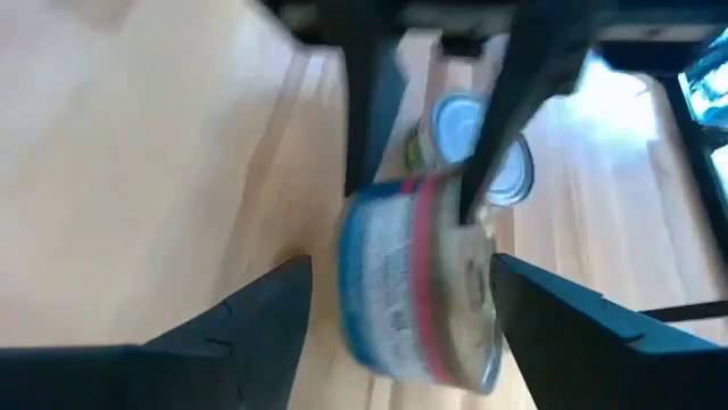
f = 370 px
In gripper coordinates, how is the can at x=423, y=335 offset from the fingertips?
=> 6 millimetres right, 26 millimetres down, 2 millimetres forward
